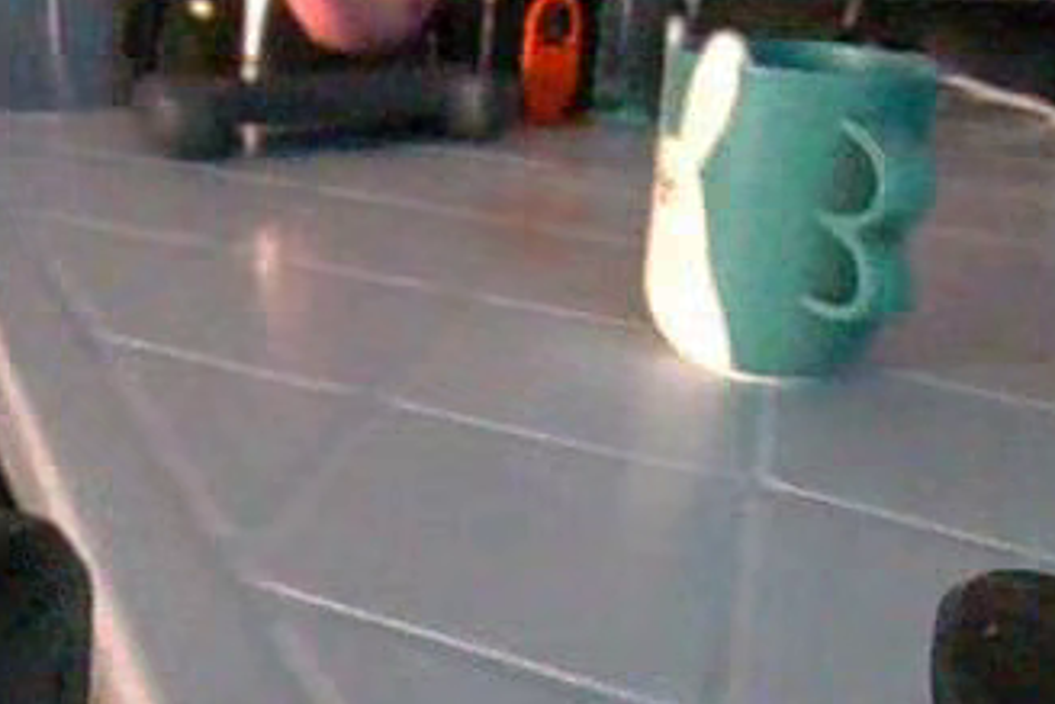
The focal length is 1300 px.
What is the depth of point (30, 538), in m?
0.093
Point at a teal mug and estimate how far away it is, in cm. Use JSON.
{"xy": [796, 178], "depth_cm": 35.5}
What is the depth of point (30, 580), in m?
0.090
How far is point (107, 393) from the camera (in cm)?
36.3
